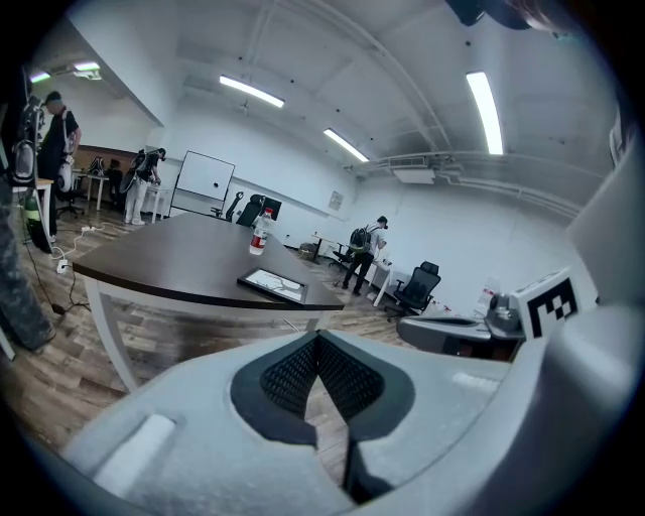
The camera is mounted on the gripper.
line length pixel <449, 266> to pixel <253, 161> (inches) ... 195.5
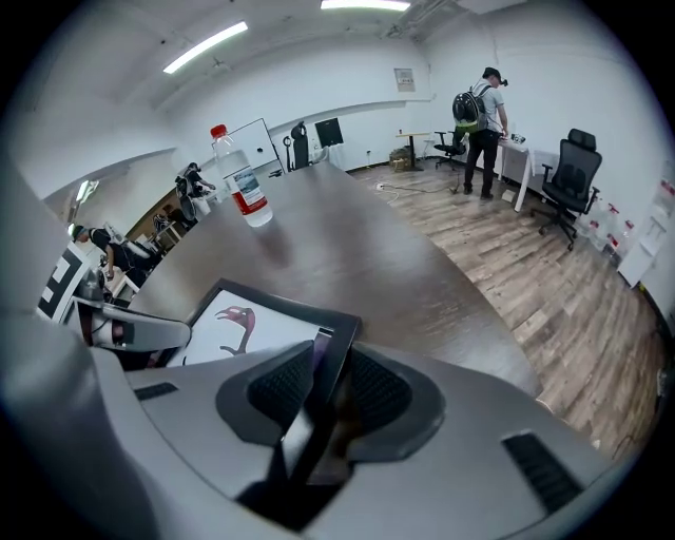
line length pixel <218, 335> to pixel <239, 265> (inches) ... 5.2
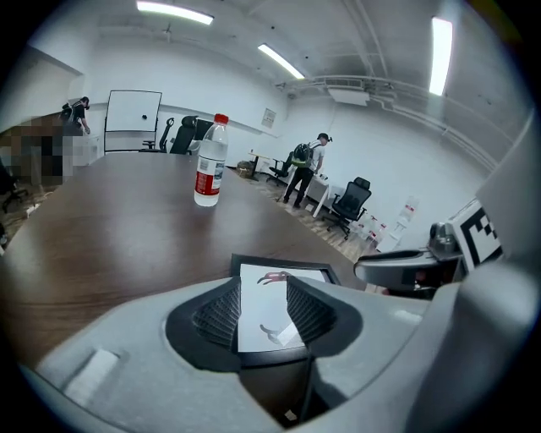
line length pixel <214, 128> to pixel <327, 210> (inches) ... 137.0
